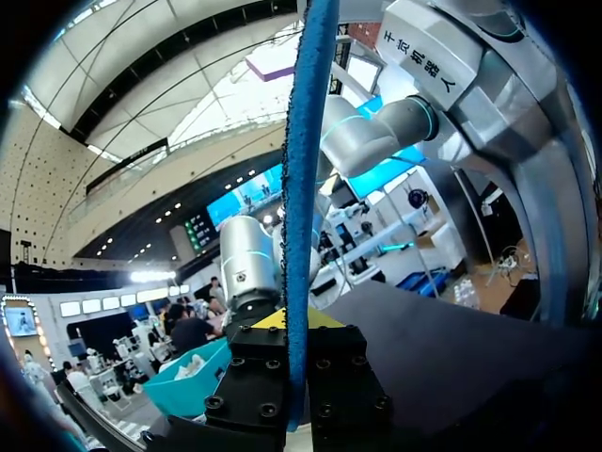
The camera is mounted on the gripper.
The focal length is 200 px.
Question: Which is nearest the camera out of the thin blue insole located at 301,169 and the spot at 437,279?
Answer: The thin blue insole located at 301,169, I think.

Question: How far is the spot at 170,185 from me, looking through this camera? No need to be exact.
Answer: 5.0 metres, roughly.

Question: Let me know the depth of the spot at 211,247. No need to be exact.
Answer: Roughly 6.4 metres from the viewpoint.

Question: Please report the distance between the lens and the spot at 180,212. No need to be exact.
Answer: Roughly 6.2 metres from the viewpoint.

